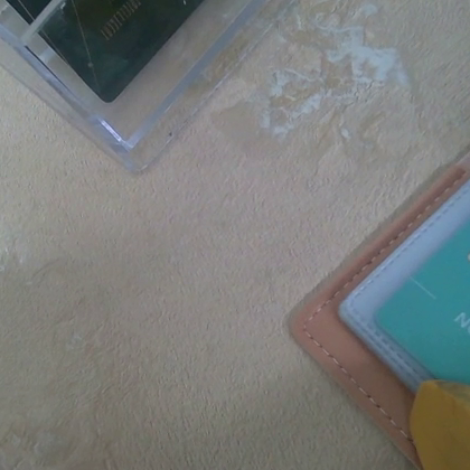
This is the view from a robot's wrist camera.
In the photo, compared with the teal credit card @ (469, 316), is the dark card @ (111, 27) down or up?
up
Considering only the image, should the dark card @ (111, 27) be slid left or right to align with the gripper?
right
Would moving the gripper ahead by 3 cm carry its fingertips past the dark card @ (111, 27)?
no
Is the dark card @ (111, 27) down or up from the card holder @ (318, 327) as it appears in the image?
up
